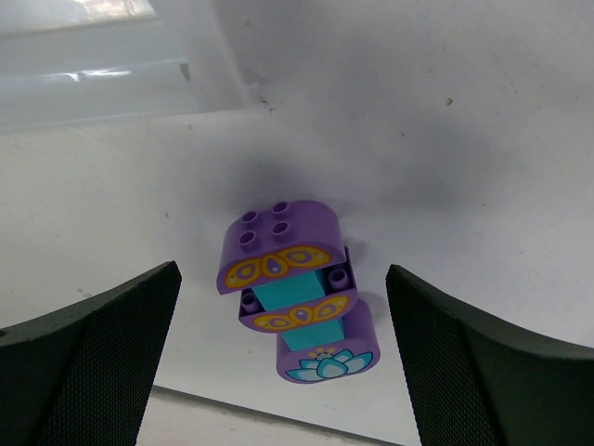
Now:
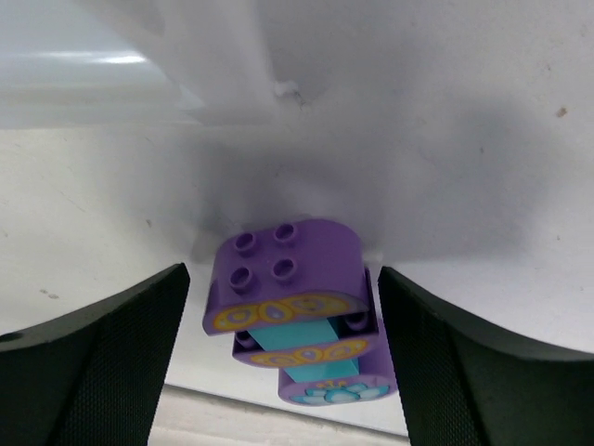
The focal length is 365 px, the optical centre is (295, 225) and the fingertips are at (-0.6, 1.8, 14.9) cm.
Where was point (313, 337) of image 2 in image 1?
[304, 294]
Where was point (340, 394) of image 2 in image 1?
[330, 365]
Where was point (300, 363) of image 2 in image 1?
[294, 326]
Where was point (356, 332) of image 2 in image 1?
[339, 290]
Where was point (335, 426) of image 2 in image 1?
[343, 438]
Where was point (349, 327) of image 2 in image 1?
[333, 287]
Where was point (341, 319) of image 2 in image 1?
[325, 274]
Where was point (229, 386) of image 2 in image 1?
[239, 394]
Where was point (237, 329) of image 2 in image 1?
[244, 286]
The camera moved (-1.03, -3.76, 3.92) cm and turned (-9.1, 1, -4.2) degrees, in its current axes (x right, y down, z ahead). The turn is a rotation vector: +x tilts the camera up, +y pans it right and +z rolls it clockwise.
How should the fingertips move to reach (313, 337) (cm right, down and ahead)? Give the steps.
Match in image 1: (304, 294)
Lens distortion: small
Without the rotation = (304, 294) rotated by (9.1, -1, 4.2) degrees = (295, 236)
Disparity in y = 236 - 337 = -101 px
Pixels from centre = 236 - 225 = 11 px
Depth = (focal length × move down - pixels from centre × move ahead) / disparity = (365 × (-3.76) - 11 × 3.92) / (-101) = (-1372.4 - 43.12) / (-101) = -1415.52 / (-101) = 14.0 cm
Right of the camera = (x - centre x) × depth / focal length = (313 - 295) × 14.0 / 365 = 0.7 cm
Down from the camera = (y - centre y) × depth / focal length = (337 - 225) × 14.0 / 365 = 4.3 cm
Offset = (right, down, depth) - fingertips = (0.7, 4.3, 14.0) - (-0.6, 1.8, 14.9) = (1.3, 2.5, -0.9) cm
If I closed now, would that point be between the fingertips? maybe
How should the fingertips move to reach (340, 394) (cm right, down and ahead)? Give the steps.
Match in image 1: (330, 365)
Lens distortion: small
Without the rotation = (330, 365) rotated by (9.1, -1, 4.2) degrees = (314, 304)
Disparity in y = 304 - 394 = -90 px
Pixels from centre = 304 - 225 = 79 px
Depth = (focal length × move down - pixels from centre × move ahead) / disparity = (365 × (-3.76) - 79 × 3.92) / (-90) = (-1372.4 - 309.68) / (-90) = -1682.08 / (-90) = 18.7 cm
Right of the camera = (x - centre x) × depth / focal length = (340 - 295) × 18.7 / 365 = 2.3 cm
Down from the camera = (y - centre y) × depth / focal length = (394 - 225) × 18.7 / 365 = 8.7 cm
Offset = (right, down, depth) - fingertips = (2.3, 8.7, 18.7) - (-0.6, 1.8, 14.9) = (2.9, 6.9, 3.8) cm
If I closed now, would that point be between the fingertips? no
